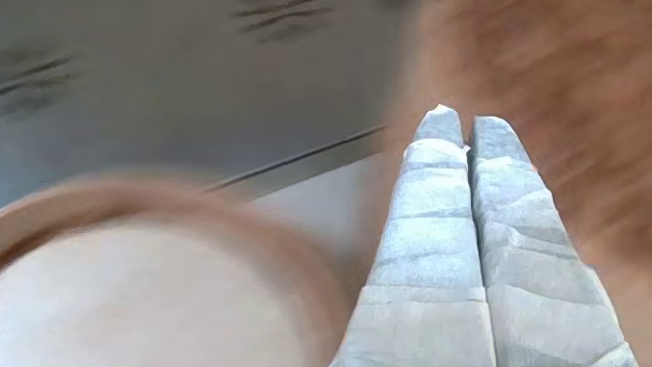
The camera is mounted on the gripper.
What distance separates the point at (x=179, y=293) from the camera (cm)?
I'd say 44.4 cm.

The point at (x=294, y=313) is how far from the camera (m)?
It's about 0.441 m away.

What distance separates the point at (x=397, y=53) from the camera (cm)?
The point at (x=397, y=53) sits about 67.3 cm away.

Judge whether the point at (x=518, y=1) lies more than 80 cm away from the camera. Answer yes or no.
no

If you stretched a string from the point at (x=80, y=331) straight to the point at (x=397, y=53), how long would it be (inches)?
Close to 16.3 in.

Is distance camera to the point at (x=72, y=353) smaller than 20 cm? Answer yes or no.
no

